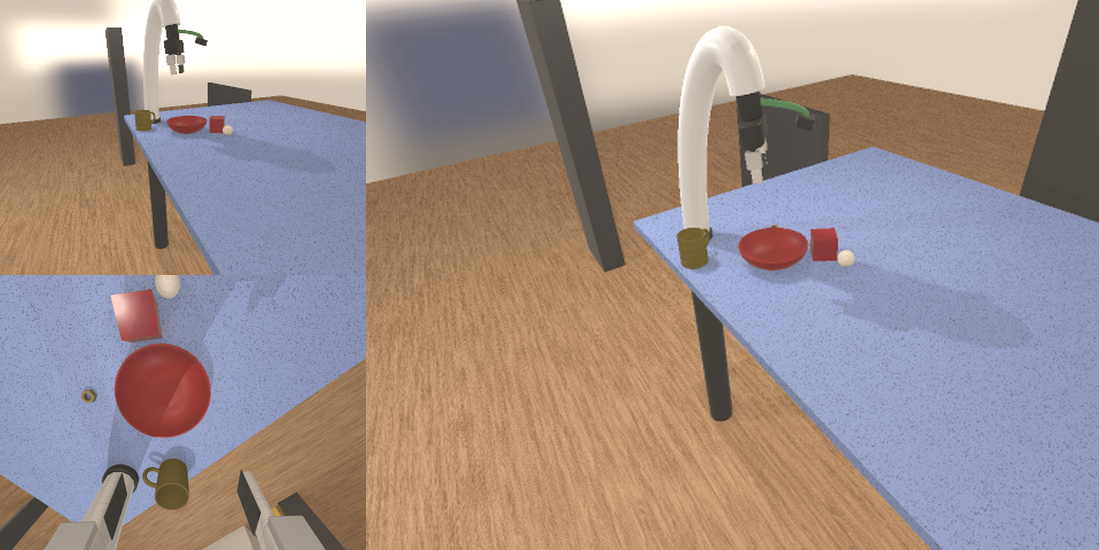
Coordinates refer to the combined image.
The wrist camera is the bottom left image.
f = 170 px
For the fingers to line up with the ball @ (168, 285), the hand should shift 1.9 centimeters left.
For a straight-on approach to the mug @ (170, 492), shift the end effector 2.7 centimeters left and 25.0 centimeters down.
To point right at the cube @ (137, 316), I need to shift 6.7 centimeters left and 13.1 centimeters up.
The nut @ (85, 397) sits 32.4 centimeters from the gripper's fingertips.
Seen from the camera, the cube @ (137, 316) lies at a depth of 26.5 centimeters.
